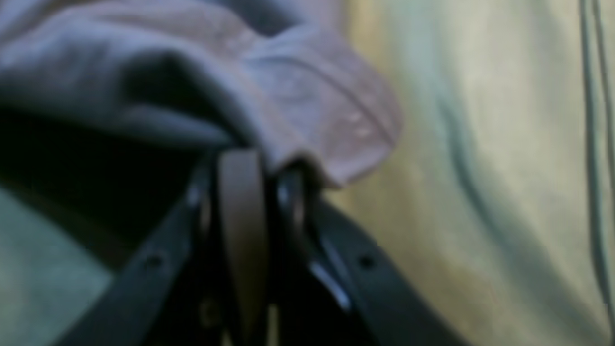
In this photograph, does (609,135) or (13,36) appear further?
(609,135)

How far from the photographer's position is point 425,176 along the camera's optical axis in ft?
0.657

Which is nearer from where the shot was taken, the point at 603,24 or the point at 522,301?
the point at 522,301

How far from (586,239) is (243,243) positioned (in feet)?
0.475

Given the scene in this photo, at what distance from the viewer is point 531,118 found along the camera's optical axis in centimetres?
21.4

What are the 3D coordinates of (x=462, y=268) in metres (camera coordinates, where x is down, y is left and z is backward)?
(0.035, -0.055, -0.182)

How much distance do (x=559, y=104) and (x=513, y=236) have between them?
0.215ft

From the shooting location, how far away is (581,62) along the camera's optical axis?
229 mm

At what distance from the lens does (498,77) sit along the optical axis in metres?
0.225

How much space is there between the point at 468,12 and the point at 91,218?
0.191m

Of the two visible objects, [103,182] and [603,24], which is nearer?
[103,182]

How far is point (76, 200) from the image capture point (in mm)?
184

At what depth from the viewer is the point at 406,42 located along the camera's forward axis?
0.769ft

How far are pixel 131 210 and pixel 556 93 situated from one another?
0.591 ft

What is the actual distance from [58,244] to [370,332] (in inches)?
6.20

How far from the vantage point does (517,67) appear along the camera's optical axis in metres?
0.228

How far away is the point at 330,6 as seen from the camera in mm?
179

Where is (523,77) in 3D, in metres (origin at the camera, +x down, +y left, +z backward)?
(-0.039, -0.091, -0.225)

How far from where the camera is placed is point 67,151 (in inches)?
7.33

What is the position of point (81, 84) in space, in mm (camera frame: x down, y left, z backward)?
(-27, 69, -149)
